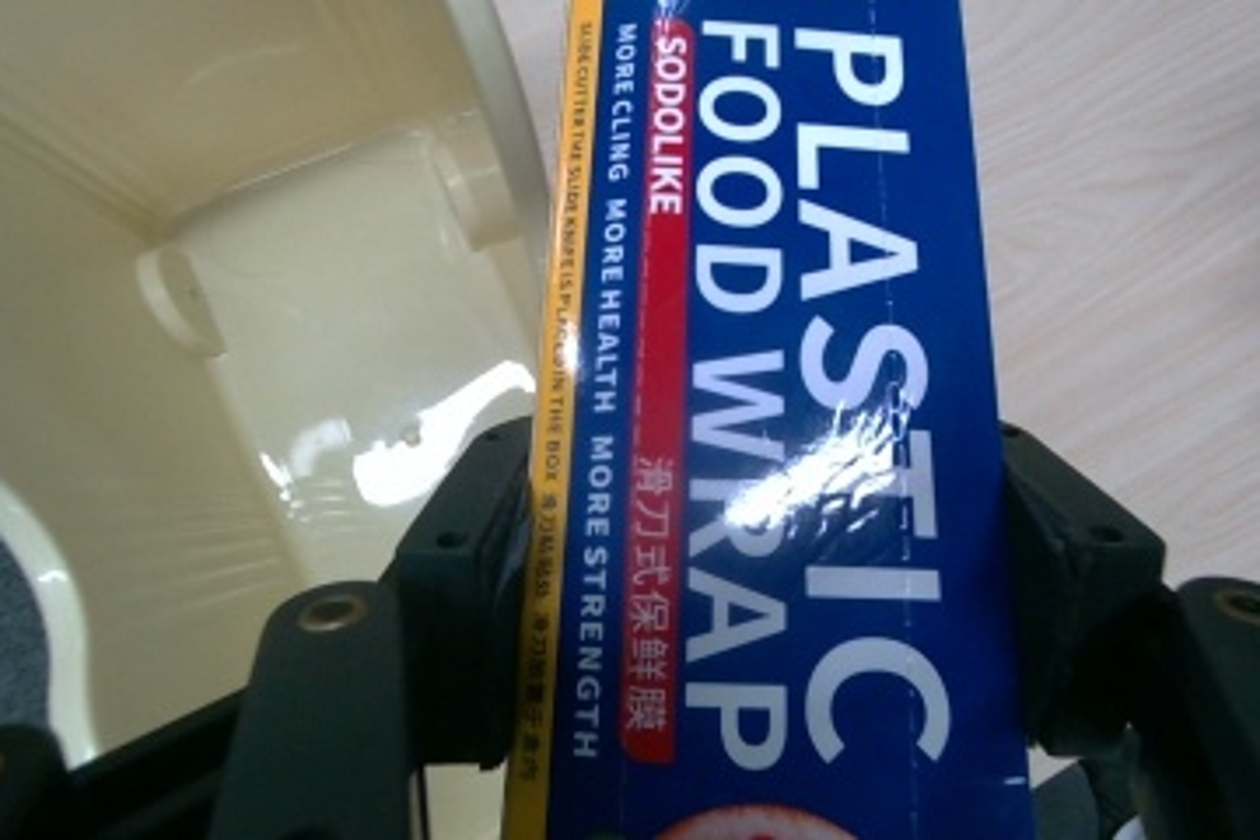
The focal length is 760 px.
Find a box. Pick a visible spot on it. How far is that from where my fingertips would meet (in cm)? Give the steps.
Where the fingertips would meet: at (737, 470), depth ≈ 11.4 cm
Box: at (771, 673), depth ≈ 8.0 cm
Ahead = object depth - fingertip depth = 8.0 - 11.4 = -3.4 cm
Right of the fingertips ≈ 0.1 cm
Down from the fingertips ≈ 1.9 cm
Straight-line distance = √(ahead² + right² + down²) = √((-3.4)² + 0.1² + 1.9²) = 3.9 cm
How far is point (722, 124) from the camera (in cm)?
10.2
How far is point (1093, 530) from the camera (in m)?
0.076
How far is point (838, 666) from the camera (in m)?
0.080
